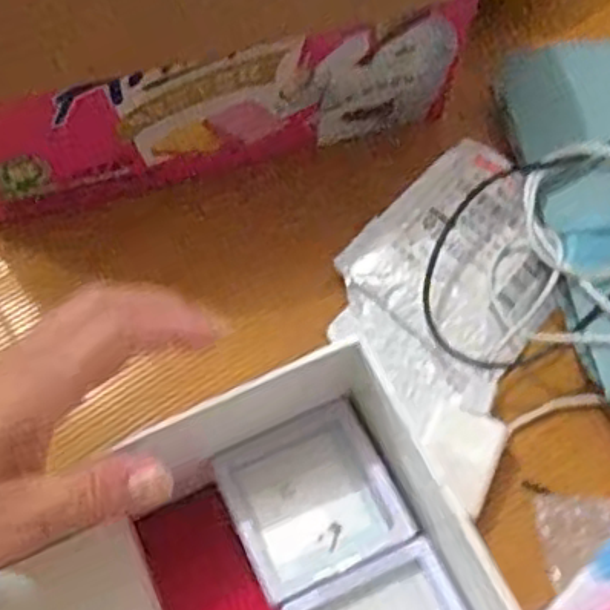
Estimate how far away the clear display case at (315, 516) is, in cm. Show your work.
Opposite edges: (240, 540), (387, 467)
Actual span ~ 7.6 cm
Span in the image = sqrt((387 - 240)**2 + (540 - 467)**2) = 164 px
Focal length ~ 870 px
Depth = focal length * actual span / span in the image = 870 * 7.6 / 164 = 40.3 cm
